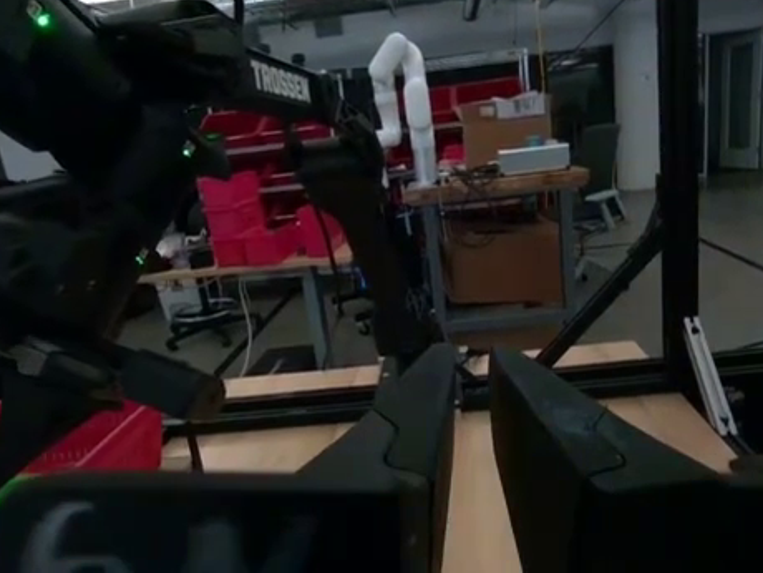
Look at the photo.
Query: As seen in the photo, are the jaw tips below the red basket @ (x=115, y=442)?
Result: no
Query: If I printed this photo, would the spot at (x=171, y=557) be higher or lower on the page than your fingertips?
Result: lower
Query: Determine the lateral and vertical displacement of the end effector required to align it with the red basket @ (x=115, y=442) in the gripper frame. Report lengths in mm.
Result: 226 millimeters to the left, 173 millimeters down
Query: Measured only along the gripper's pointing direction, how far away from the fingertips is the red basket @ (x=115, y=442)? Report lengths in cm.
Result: 20.7 centimeters
